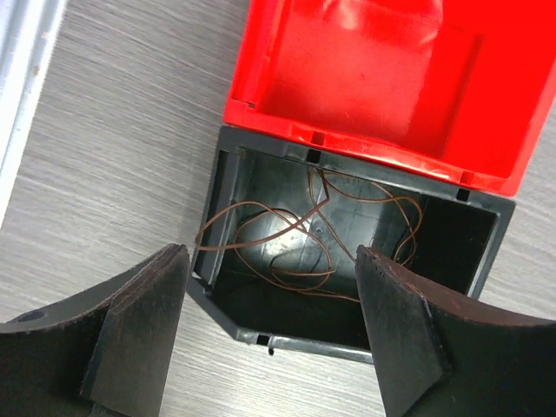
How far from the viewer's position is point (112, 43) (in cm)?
23.5

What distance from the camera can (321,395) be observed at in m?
0.302

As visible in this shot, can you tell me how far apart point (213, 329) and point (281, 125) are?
0.604 ft

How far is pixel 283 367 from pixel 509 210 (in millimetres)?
212

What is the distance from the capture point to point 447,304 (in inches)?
3.19

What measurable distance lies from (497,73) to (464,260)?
12.4cm

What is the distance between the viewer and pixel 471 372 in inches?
2.47

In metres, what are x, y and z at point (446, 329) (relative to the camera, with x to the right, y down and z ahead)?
(0.035, 0.025, 0.071)

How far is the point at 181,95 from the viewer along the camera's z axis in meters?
0.245

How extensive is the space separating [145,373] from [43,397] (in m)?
0.043

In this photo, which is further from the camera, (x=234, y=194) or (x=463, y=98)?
(x=463, y=98)

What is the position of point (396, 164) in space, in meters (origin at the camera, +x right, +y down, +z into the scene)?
(0.064, -0.025, 0.186)

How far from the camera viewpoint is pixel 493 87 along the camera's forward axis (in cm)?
22.1

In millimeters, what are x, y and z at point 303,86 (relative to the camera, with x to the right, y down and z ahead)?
(18, -90, 248)

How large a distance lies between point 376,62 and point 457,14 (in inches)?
2.31

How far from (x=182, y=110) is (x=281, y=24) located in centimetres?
9.1

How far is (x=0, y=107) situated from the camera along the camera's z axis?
241 mm

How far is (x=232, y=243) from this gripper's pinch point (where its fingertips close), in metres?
0.110

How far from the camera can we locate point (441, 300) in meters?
0.085

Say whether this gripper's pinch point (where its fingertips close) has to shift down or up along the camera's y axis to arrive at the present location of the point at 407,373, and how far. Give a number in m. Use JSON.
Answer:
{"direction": "down", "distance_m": 0.026}

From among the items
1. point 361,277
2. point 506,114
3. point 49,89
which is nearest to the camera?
point 361,277

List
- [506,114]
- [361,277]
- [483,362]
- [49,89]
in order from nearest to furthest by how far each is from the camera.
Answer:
[483,362], [361,277], [506,114], [49,89]

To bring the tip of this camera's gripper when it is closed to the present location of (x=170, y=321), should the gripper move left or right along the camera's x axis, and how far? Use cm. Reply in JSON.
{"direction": "left", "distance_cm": 3.6}

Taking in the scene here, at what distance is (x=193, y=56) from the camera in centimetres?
24.0

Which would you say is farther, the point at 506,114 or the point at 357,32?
the point at 357,32

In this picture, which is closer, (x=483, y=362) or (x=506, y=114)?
(x=483, y=362)

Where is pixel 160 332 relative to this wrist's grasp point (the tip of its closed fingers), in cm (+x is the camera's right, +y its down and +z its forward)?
(-3.6, 2.2, -3.6)
